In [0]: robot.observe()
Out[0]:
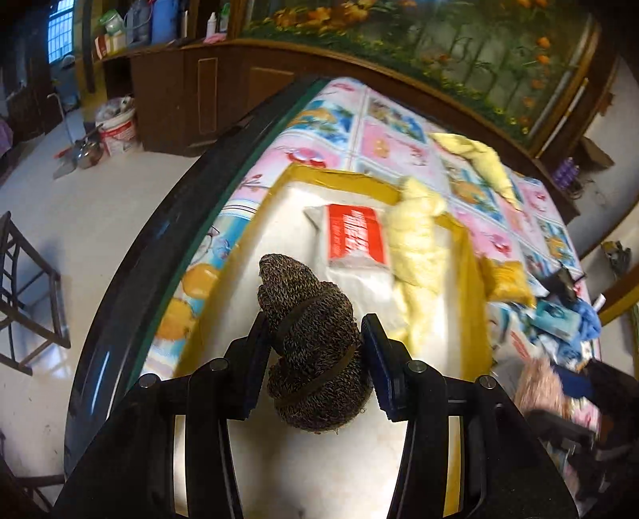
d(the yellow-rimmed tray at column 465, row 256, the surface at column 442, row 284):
0.035 metres
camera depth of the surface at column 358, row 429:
0.131 metres
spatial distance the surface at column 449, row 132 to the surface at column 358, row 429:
0.629 metres
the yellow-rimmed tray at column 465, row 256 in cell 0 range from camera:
0.199 metres
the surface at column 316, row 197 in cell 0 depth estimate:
0.220 metres
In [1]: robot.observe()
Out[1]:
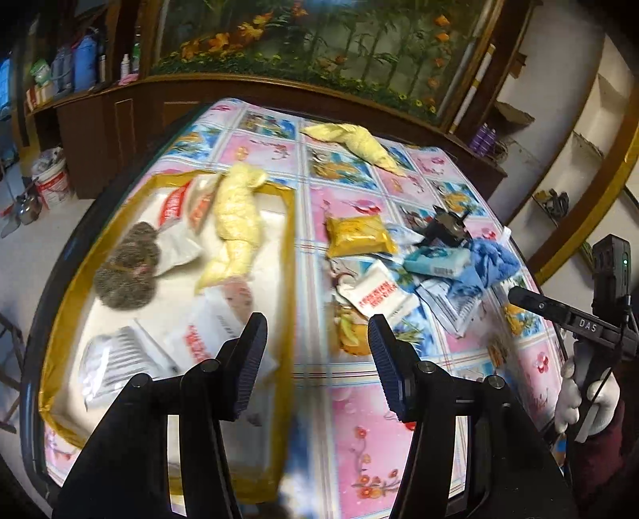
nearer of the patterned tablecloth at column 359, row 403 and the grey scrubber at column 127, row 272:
The grey scrubber
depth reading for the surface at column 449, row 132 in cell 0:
0.482 metres
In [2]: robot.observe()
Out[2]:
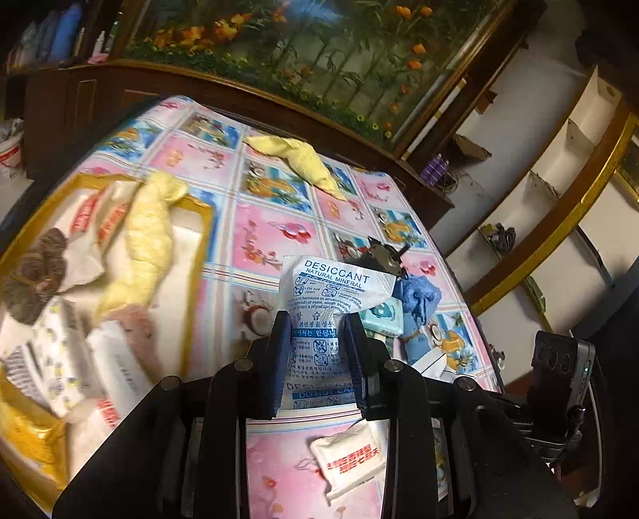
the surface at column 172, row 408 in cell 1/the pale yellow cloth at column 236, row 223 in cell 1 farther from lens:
The pale yellow cloth at column 236, row 223 in cell 1
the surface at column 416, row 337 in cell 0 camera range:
0.159 metres
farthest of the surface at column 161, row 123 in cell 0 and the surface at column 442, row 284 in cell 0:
The surface at column 161, row 123 in cell 0
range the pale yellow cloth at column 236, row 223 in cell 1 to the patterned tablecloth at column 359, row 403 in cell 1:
0.198 metres
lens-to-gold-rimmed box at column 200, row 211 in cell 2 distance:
0.230 metres
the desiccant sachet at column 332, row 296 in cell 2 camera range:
0.123 metres
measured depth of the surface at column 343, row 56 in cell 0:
0.846 metres
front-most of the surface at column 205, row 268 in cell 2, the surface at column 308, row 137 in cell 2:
The surface at column 205, row 268 in cell 2
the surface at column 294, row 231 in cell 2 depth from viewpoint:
0.348 metres
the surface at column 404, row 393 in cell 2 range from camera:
0.061 metres
